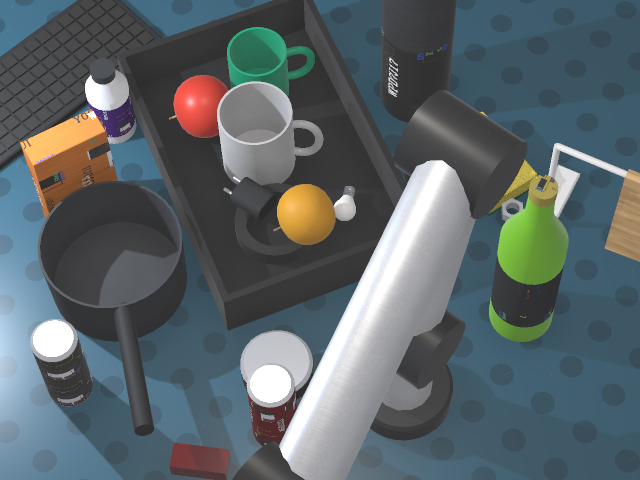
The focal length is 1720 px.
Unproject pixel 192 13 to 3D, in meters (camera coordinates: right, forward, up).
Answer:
(-0.170, 2.291, 0.301)

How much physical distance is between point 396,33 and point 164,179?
348mm

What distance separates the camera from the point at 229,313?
202.9cm

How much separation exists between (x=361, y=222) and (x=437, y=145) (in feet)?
1.70

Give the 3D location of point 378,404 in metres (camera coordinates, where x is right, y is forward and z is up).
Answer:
(0.053, 1.564, -0.149)

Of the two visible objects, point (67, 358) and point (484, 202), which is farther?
point (67, 358)

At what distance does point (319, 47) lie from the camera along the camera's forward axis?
2.23 m

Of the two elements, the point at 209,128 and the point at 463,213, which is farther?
the point at 209,128

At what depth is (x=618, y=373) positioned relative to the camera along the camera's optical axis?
79.89 inches

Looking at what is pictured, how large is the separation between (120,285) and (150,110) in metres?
0.25

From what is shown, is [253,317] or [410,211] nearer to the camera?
[410,211]

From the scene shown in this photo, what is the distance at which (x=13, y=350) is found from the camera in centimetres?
206.0

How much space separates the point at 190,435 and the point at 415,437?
261 millimetres

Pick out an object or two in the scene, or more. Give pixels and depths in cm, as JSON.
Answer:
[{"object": "mug", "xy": [256, 123], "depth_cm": 218.1}, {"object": "can", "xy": [61, 362], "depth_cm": 191.4}]

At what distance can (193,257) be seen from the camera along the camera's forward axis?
2.12 metres

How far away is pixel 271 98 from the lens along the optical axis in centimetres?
212.3

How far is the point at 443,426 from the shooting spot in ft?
6.57

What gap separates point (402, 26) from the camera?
202.6 cm
